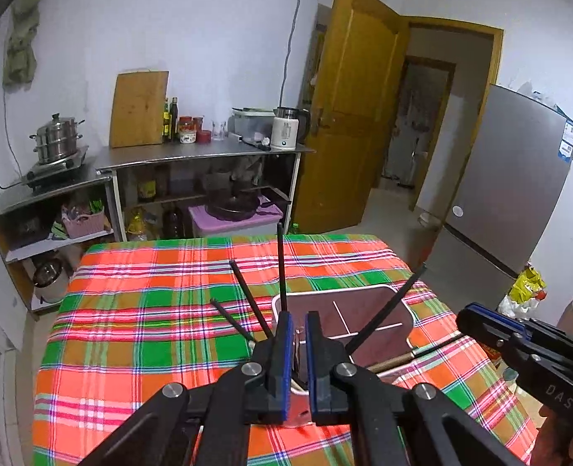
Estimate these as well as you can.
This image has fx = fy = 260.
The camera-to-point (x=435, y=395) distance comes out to 5.5 centimeters.
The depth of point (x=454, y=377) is 30.3 centimeters.
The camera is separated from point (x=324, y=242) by 63.2 centimeters.
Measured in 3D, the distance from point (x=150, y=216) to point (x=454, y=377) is 163.0 centimeters.
